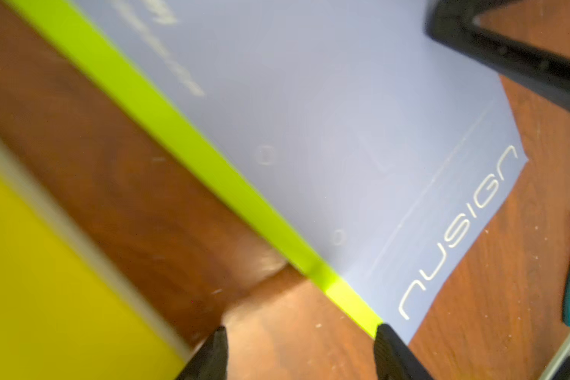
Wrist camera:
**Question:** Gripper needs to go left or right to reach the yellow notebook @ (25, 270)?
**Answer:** Left

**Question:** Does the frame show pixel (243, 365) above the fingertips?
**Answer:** No

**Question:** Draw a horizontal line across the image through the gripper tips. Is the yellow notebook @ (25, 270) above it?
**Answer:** Yes

